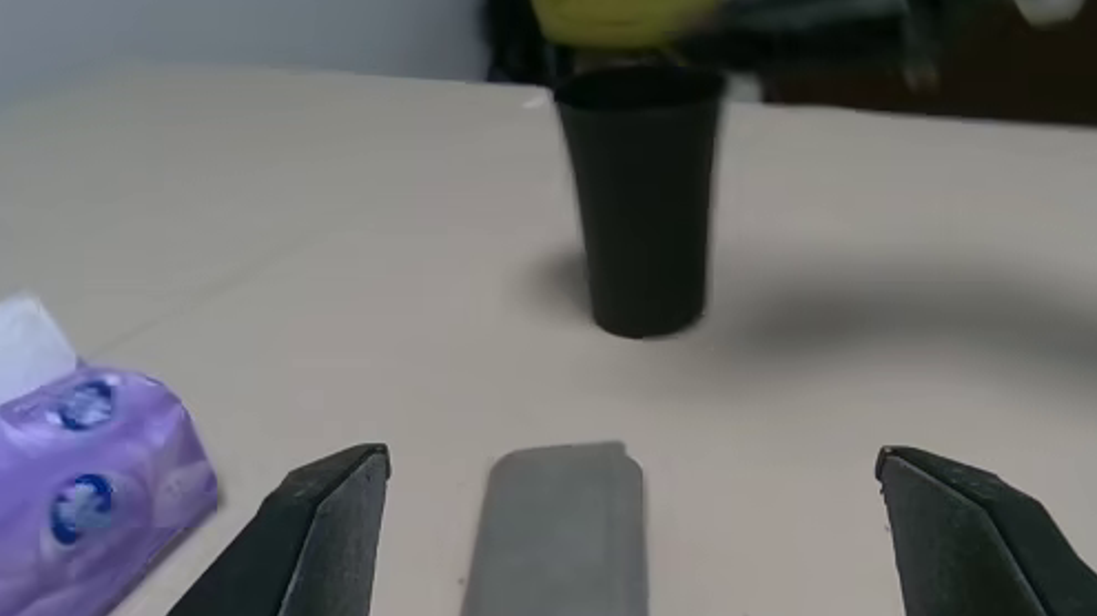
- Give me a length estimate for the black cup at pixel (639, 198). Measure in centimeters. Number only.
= 13.3
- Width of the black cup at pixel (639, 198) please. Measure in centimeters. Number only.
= 6.3
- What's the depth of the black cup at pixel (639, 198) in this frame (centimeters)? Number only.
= 38.6
